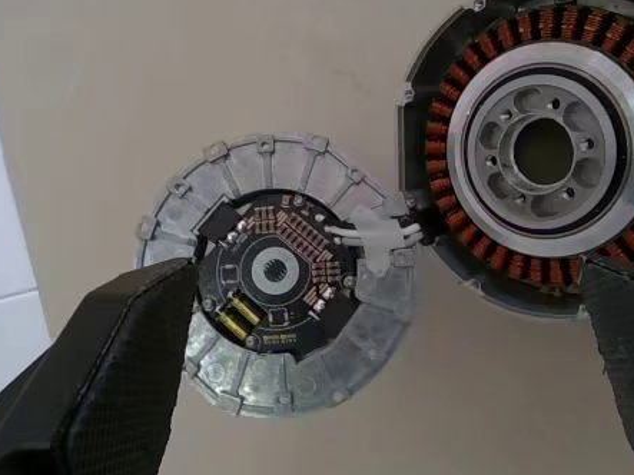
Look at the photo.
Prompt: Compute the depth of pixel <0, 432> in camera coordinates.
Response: 5.7 cm.

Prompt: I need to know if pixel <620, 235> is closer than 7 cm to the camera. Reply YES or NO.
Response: NO.

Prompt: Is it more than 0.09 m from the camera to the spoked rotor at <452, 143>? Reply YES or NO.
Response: YES.

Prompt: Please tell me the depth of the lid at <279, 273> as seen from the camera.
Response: 17.7 cm.

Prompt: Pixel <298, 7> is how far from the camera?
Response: 22.4 cm.

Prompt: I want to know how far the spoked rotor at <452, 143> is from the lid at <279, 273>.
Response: 6.5 cm.

